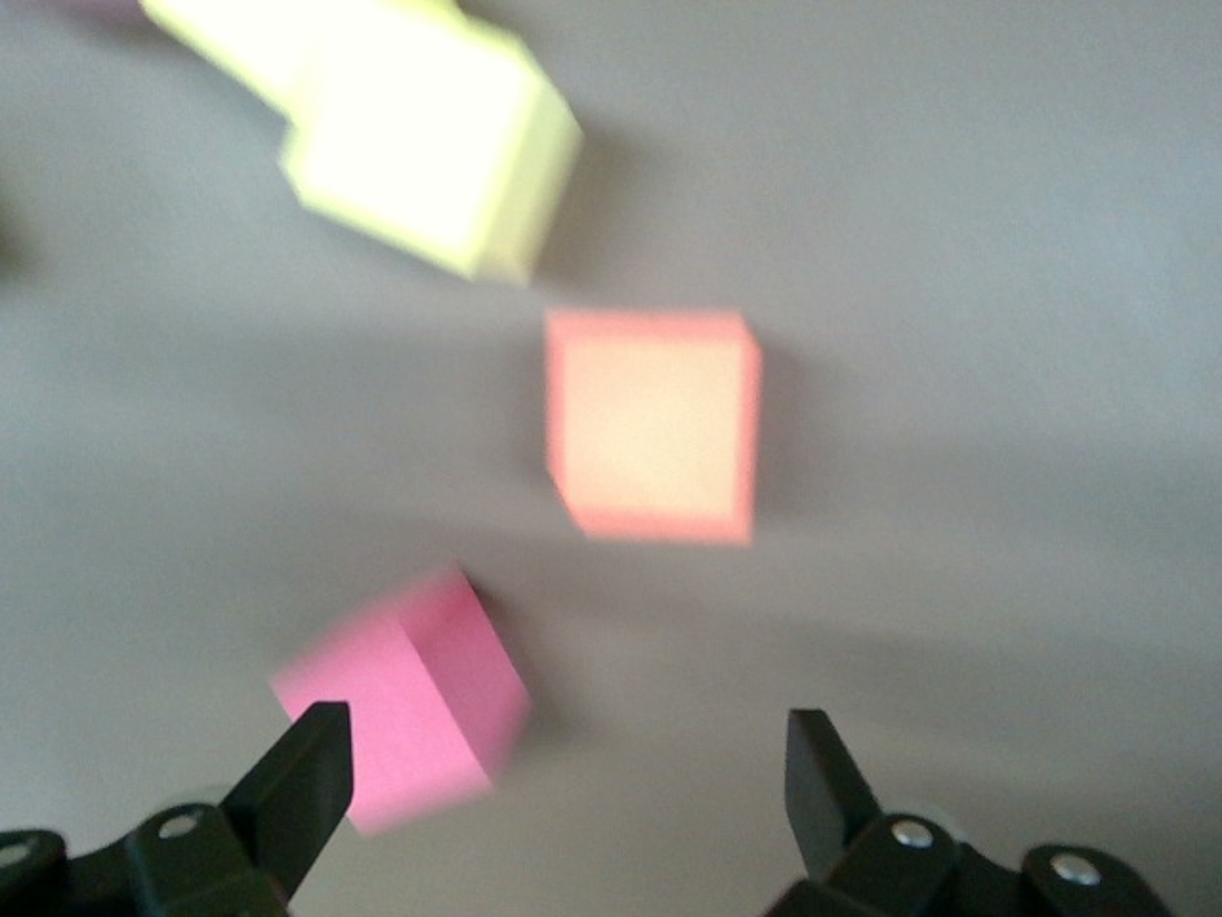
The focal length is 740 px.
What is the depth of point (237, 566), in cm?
32.7
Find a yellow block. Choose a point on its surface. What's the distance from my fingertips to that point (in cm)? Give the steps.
Where the fingertips would meet: pixel (570, 746), depth ~ 16.4 cm
Yellow block: pixel (434, 142), depth ~ 21.3 cm
Ahead = object depth - fingertip depth = 21.3 - 16.4 = 4.9 cm
Right of the fingertips ~ -4.3 cm
Down from the fingertips ~ -15.6 cm
Total distance = sqrt(ahead**2 + right**2 + down**2) = sqrt(4.9**2 + (-4.3)**2 + (-15.6)**2) = 16.9 cm
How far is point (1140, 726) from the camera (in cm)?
28.1
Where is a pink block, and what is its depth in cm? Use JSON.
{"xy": [426, 677], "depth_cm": 25.4}
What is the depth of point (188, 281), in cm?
30.2
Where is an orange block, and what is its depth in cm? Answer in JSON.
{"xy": [652, 392], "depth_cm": 22.2}
